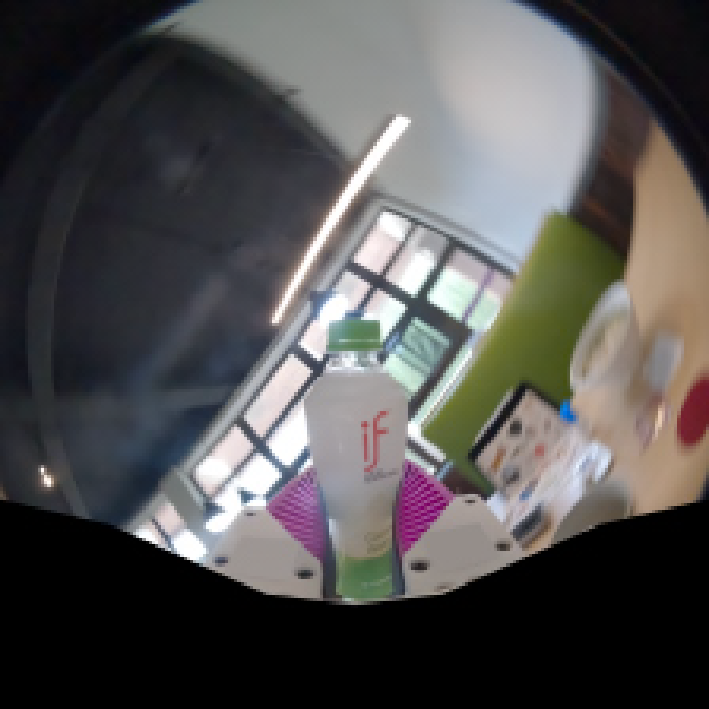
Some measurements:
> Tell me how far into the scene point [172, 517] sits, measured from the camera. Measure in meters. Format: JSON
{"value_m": 3.18}
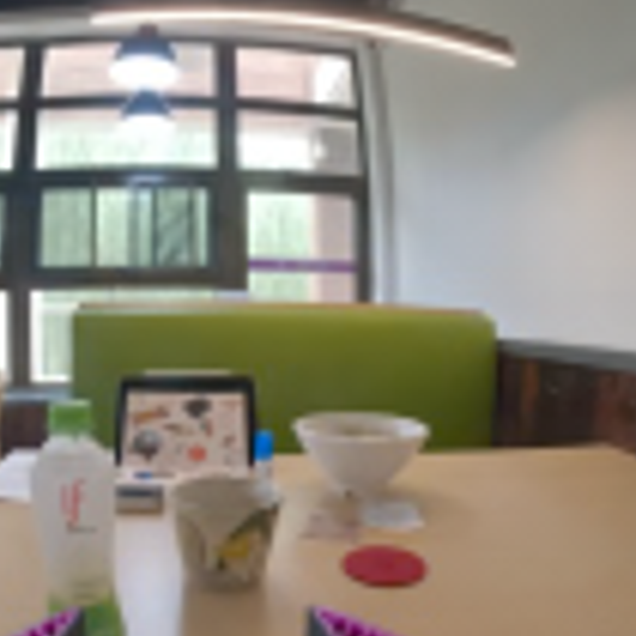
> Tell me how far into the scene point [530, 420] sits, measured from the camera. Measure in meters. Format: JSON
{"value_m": 1.46}
